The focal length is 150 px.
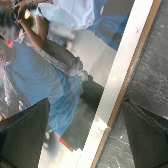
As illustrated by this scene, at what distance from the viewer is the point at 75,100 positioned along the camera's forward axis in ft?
0.587

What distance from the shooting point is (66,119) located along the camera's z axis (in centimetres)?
18.8

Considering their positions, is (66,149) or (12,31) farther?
(12,31)

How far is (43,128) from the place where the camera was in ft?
0.426

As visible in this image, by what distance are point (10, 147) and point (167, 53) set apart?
136mm

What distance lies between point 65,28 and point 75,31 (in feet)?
0.046

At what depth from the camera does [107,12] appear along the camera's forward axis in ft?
0.501

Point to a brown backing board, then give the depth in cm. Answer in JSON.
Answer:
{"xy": [132, 68], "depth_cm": 14.6}

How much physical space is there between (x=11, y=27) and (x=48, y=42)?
7.8 centimetres

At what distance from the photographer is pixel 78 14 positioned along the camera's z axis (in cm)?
16.8

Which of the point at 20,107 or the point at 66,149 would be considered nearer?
the point at 66,149

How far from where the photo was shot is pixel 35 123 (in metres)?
0.110

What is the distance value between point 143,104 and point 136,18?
81mm

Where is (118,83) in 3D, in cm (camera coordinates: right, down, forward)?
(3.5, 0.0, 15.2)

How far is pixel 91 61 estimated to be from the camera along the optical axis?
0.165m

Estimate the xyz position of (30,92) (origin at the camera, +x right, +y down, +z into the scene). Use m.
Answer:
(-0.076, 0.012, 0.216)

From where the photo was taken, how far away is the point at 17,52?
0.730 ft

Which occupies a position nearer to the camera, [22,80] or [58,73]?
[58,73]
